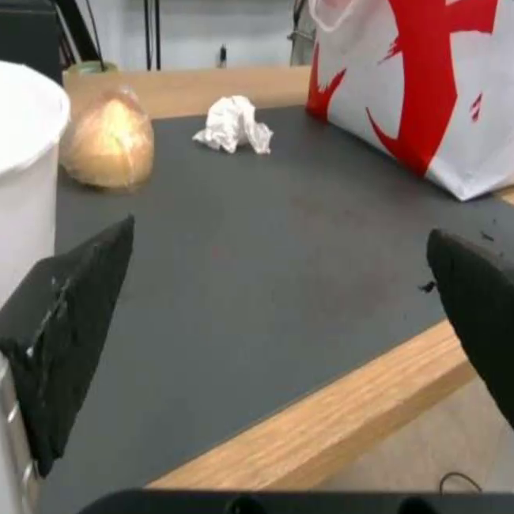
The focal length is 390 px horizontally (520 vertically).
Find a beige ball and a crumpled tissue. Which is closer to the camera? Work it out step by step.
Beige ball: at (107, 141), depth ~ 35.0 cm
Crumpled tissue: at (232, 124), depth ~ 45.5 cm
Compare the depths: 35.0 < 45.5
Closer to the camera: beige ball
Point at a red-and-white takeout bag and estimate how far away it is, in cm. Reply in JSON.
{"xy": [472, 58], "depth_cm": 37.3}
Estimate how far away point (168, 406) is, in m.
0.203
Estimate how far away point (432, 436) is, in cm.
120.3
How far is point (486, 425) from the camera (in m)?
1.255
